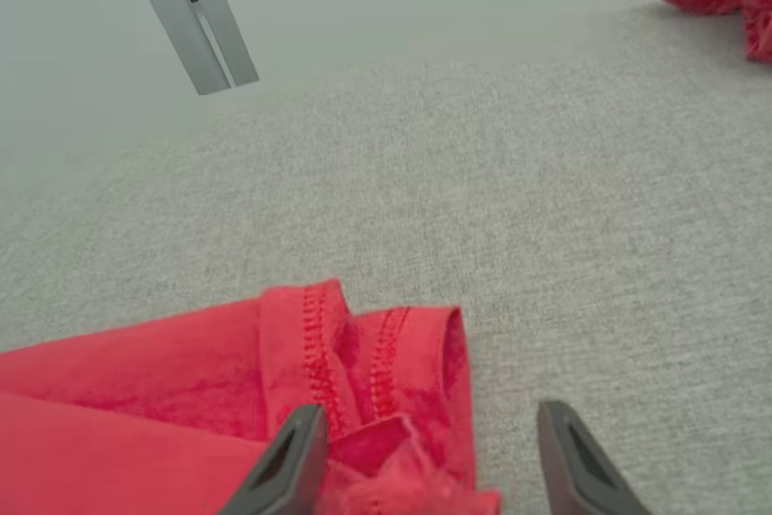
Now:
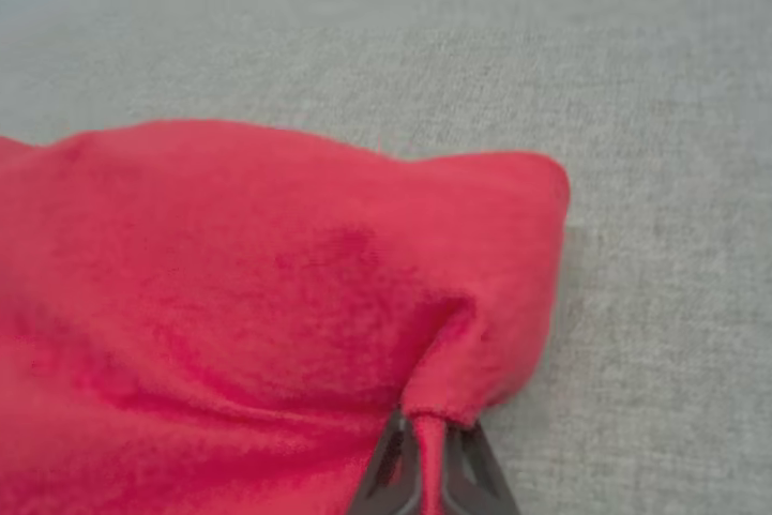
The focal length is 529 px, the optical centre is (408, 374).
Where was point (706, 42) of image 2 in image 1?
[274, 146]
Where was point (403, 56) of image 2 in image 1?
[86, 198]
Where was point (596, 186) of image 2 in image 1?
[183, 254]
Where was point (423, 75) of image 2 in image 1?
[96, 209]
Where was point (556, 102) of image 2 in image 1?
[173, 207]
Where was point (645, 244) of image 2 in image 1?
[202, 281]
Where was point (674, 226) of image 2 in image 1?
[220, 266]
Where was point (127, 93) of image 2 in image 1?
out of view
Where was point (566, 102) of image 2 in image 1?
[179, 206]
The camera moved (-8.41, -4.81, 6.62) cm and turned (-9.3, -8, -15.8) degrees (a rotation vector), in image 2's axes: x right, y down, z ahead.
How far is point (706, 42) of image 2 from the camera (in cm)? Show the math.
Match in image 1: (274, 146)
Lens distortion: too large to triangulate
Depth ≈ 15.8 cm
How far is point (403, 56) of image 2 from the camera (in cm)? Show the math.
Match in image 1: (86, 198)
Lens distortion: small
Without the rotation = (86, 198) rotated by (9.3, 8, 15.8) degrees = (229, 38)
Shift in x = 229 − 403 = -174 px
Pixels from centre = 229 − 408 = -179 px
Depth = (focal length × move right − pixels from centre × move ahead) ÷ shift = (529 × (-8.41) − (-179) × 6.62) ÷ (-174) = (-4448.89 − (-1184.98)) ÷ (-174) = -3263.91 ÷ (-174) = 18.8 cm
